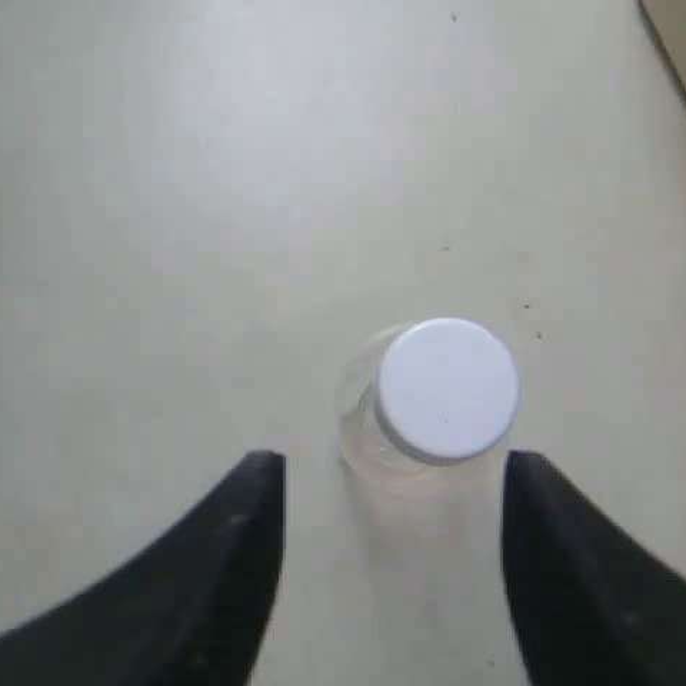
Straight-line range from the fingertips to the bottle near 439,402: 6.9 cm.
